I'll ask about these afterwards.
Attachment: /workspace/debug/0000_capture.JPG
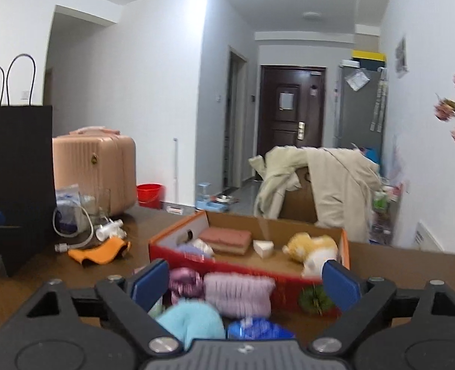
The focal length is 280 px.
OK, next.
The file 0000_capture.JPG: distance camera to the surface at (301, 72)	15 ft
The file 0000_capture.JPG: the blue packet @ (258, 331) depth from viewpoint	1 ft
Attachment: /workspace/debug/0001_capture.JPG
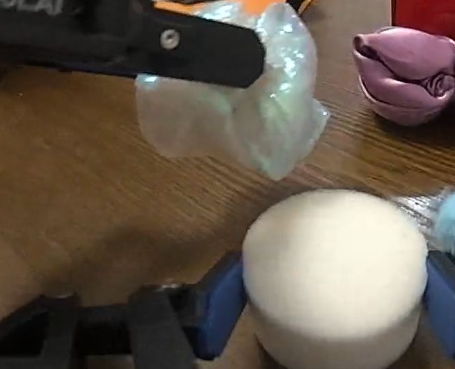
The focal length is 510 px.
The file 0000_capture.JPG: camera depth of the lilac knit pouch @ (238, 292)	1 ft
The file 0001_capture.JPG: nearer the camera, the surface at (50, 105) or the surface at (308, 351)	the surface at (308, 351)
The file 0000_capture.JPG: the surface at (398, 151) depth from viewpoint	6 ft
